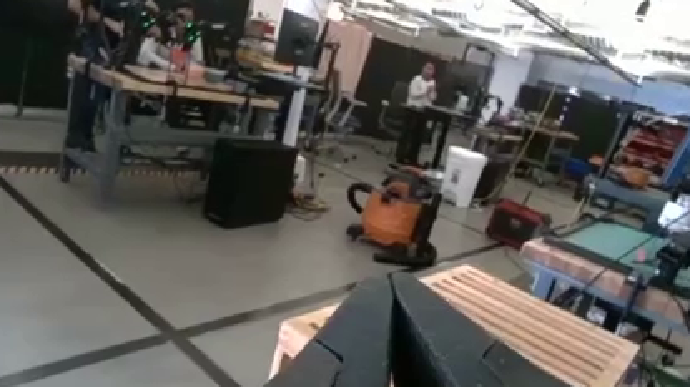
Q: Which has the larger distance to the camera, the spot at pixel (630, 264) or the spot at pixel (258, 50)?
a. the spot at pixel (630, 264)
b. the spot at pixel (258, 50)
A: b. the spot at pixel (258, 50)
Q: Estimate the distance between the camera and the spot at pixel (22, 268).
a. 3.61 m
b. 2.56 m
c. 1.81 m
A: b. 2.56 m
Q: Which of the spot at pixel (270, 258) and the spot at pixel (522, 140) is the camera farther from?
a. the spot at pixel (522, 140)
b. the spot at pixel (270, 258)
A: a. the spot at pixel (522, 140)
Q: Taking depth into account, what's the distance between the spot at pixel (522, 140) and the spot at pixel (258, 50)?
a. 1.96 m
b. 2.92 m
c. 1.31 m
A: b. 2.92 m
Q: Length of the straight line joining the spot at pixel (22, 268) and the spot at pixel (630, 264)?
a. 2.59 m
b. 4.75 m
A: a. 2.59 m
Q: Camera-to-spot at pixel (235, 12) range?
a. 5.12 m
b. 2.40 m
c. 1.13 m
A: a. 5.12 m
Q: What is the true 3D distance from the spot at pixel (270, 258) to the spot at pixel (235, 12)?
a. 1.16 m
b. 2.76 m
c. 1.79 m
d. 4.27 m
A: b. 2.76 m
